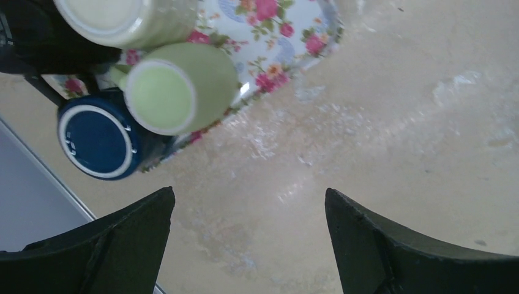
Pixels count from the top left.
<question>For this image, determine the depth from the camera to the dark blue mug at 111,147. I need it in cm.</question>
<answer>23.7 centimetres</answer>
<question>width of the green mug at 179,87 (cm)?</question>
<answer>7.0 centimetres</answer>
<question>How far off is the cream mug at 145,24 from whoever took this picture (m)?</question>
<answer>0.200 metres</answer>
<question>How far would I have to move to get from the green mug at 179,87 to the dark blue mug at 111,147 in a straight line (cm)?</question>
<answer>9.9 centimetres</answer>
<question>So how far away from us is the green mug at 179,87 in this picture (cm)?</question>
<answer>19.3 centimetres</answer>
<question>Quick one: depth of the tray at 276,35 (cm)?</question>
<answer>26.8 centimetres</answer>
